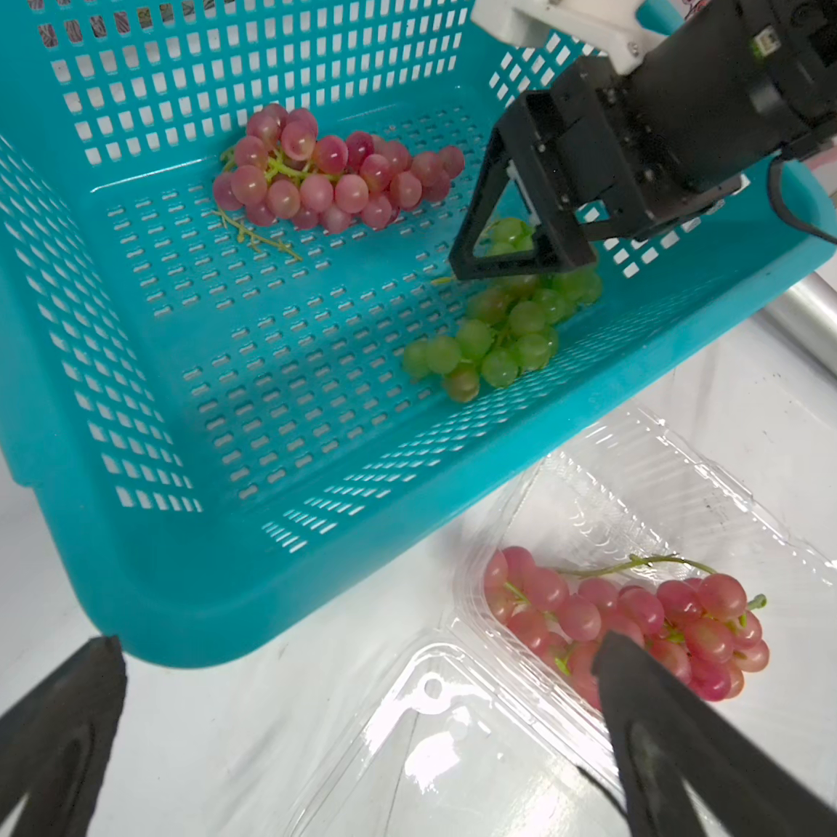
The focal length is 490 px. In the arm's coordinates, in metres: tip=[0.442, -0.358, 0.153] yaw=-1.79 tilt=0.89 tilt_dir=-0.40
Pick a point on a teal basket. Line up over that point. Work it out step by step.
Teal basket: pixel (231, 450)
Spot straight below the gripper: (297, 635)
Error right in the image ≈ -0.037 m
Error up in the image ≈ 0.077 m
Image right, in the arm's axes = (cos(yaw), sin(yaw)) = (cos(-1.79), sin(-1.79)) = (-0.217, -0.976)
Image up, in the arm's axes = (-sin(yaw), cos(yaw)) = (0.976, -0.217)
Move = error right × image right + error up × image up = -0.037 × (-0.217, -0.976) + 0.077 × (0.976, -0.217) = (0.083, 0.019) m
New position = tip + move = (0.442, -0.358) + (0.083, 0.019) = (0.525, -0.339) m
Distance to move = √(0.083² + 0.019²) = 0.085 m
Lined up before moving (within 0.02 m)? 0.085 ≥ 0.02, so no
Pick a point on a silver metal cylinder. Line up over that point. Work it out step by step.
Silver metal cylinder: pixel (812, 312)
Spot straight below the gripper: (297, 635)
Error right in the image ≈ 0.324 m
Error up in the image ≈ 0.178 m
Image right, in the arm's axes = (cos(yaw), sin(yaw)) = (cos(-1.79), sin(-1.79)) = (-0.217, -0.976)
Image up, in the arm's axes = (-sin(yaw), cos(yaw)) = (0.976, -0.217)
Move = error right × image right + error up × image up = 0.324 × (-0.217, -0.976) + 0.178 × (0.976, -0.217) = (0.103, -0.355) m
New position = tip + move = (0.442, -0.358) + (0.103, -0.355) = (0.545, -0.713) m
Distance to move = √(0.103² + (-0.355)²) = 0.370 m
Lined up before moving (within 0.02 m)? 0.370 ≥ 0.02, so no
